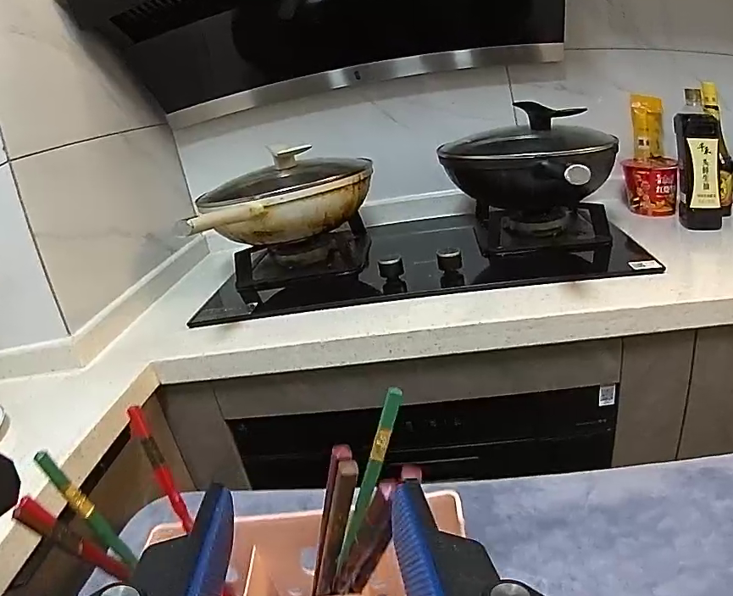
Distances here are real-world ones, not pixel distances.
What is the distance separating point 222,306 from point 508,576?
0.646 meters

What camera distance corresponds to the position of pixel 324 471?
78.9 cm

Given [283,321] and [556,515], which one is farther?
[283,321]

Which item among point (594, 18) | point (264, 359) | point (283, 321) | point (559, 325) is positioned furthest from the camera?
point (594, 18)

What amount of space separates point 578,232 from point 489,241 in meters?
0.160

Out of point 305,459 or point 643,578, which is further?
point 305,459

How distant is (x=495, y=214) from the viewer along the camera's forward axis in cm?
97.3

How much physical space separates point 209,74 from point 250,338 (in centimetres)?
63.5

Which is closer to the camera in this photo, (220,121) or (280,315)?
(280,315)

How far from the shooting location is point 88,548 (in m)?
0.215

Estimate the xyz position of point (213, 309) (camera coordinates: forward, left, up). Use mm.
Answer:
(855, 254, -16)

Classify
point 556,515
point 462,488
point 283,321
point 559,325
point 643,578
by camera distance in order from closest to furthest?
point 643,578 → point 556,515 → point 462,488 → point 559,325 → point 283,321

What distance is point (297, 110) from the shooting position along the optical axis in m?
1.142

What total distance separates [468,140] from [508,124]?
287 millimetres

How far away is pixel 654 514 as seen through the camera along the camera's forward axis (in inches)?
14.81

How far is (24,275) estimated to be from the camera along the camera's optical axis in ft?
2.306

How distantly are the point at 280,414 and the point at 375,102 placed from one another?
2.395ft

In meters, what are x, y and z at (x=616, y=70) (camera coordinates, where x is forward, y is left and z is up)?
(1.027, -0.576, 0.532)

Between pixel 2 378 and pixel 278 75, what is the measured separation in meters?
0.813

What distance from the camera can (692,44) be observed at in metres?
0.967

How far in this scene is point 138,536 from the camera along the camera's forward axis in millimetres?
475

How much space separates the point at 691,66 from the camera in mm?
989

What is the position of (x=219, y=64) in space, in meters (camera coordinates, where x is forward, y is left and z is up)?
(1.001, 0.294, 0.502)
